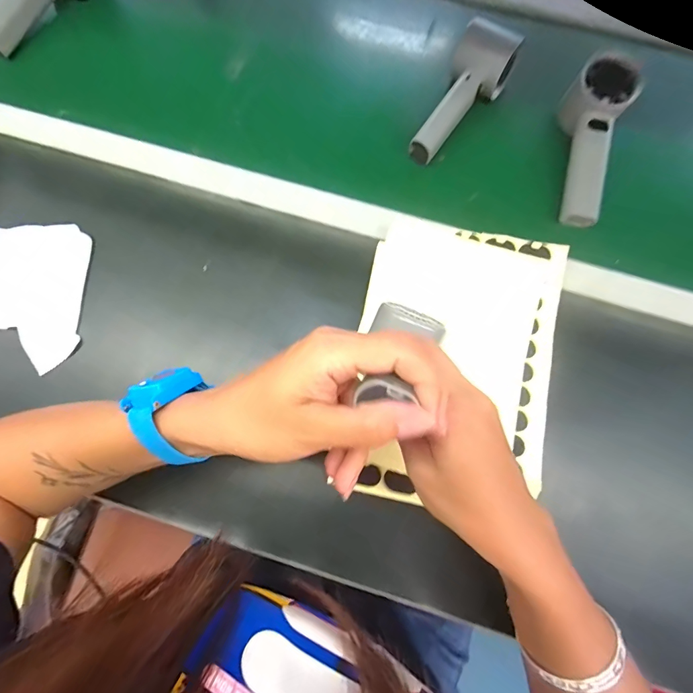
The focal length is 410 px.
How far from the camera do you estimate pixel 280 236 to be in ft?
1.307

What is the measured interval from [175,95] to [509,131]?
1.211ft

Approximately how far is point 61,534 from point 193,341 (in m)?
0.366

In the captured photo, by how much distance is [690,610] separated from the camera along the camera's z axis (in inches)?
20.17

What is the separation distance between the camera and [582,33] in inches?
18.95

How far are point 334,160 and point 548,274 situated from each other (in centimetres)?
24.7

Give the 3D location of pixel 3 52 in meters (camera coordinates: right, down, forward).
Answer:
(-0.382, -0.328, 0.452)

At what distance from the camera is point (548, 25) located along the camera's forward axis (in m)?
0.485

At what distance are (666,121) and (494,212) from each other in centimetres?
37.7

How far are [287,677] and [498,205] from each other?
0.456 metres

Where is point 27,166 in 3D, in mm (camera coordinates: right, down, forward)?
(-313, -177, 397)

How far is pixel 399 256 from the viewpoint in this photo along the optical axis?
14.92 inches

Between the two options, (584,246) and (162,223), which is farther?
(584,246)

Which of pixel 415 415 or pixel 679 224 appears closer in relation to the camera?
pixel 415 415

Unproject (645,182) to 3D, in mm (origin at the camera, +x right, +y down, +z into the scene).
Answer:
(467, -255, 633)

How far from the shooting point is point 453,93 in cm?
40.4

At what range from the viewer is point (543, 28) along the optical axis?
481 mm

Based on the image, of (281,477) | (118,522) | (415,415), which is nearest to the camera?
(415,415)

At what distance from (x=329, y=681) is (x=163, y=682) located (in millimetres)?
90

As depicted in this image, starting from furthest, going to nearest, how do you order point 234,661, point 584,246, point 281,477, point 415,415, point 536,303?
point 584,246
point 281,477
point 536,303
point 234,661
point 415,415

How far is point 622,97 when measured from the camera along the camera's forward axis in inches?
15.26

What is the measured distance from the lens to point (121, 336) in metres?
0.389

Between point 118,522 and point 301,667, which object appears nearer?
point 301,667
